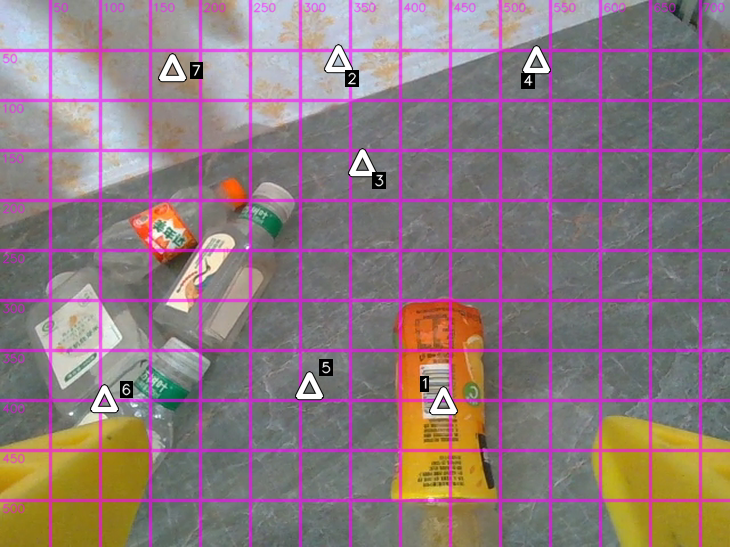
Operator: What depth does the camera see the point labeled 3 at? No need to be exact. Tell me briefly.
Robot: 19 in from the camera.
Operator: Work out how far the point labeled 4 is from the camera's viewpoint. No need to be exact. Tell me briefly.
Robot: 20 in.
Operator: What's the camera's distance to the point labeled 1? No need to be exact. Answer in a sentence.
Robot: The depth is 11 in.
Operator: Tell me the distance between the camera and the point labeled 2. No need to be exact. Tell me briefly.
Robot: Roughly 20 in from the viewpoint.
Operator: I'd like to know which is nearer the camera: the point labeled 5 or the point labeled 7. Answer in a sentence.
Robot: The point labeled 5 is in front.
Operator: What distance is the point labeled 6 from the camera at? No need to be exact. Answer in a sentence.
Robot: Its depth is about 14 in.
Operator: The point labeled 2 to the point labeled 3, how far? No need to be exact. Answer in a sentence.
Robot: I'd say 5 in.
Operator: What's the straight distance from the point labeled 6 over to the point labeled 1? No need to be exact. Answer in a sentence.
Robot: My estimate is 10 in.
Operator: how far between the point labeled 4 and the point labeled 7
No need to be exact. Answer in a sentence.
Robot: I'd say 16 in.
